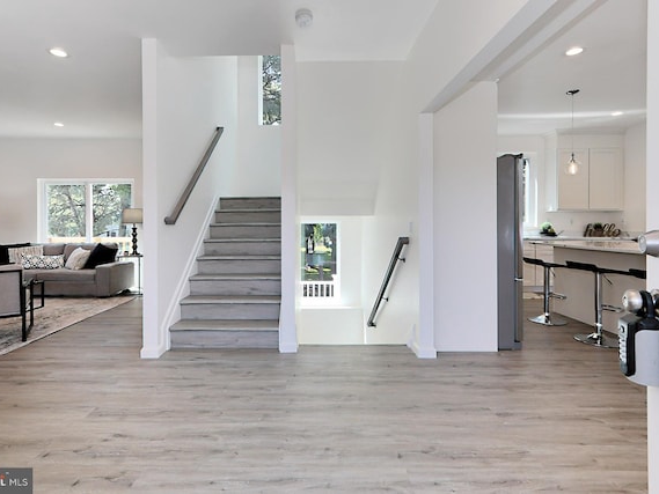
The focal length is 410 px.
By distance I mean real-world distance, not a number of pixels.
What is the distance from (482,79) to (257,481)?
2979 mm

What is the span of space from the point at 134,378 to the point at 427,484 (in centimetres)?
215

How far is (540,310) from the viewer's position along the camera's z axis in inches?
218

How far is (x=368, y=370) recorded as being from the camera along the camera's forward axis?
3.07 meters

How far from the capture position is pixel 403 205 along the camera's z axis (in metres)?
4.02

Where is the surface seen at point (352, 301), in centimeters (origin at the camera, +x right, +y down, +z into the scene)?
(39, 93, 701)

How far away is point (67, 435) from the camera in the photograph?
2.10m

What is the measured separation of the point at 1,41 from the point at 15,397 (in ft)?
9.75

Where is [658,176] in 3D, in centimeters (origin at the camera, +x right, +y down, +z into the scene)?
(76, -16, 95)

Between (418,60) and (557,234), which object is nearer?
(418,60)

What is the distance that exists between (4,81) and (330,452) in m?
5.22

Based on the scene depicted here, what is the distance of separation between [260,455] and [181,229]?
2558mm

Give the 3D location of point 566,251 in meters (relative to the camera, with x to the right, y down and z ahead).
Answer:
(3.00, 0.06, 5.22)

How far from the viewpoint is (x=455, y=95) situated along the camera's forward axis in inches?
116

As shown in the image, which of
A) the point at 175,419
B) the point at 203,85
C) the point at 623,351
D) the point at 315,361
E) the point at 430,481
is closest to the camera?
the point at 623,351

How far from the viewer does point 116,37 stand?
337 cm

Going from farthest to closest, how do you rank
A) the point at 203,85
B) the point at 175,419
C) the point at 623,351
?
1. the point at 203,85
2. the point at 175,419
3. the point at 623,351

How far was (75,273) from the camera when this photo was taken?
6130 mm

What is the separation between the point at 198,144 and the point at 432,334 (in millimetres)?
3106

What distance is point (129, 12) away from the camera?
2.95 metres

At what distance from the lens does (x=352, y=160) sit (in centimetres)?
512

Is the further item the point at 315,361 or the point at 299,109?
the point at 299,109

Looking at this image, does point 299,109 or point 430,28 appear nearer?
point 430,28
